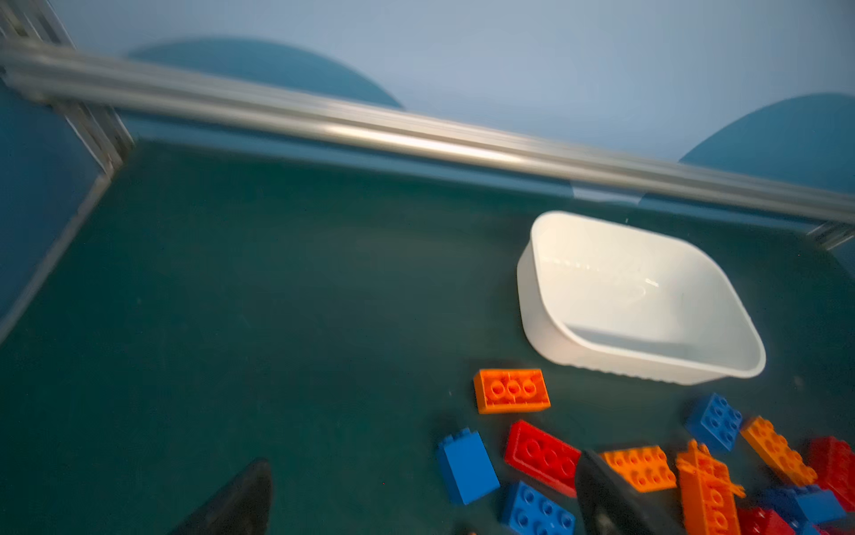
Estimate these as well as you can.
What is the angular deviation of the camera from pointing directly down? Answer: 38°.
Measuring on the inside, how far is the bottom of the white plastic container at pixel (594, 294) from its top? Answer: 61mm.
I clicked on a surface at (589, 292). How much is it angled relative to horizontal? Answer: 4°.
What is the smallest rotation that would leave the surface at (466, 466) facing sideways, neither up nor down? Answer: 90°.
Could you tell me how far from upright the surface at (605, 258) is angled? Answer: 12°.
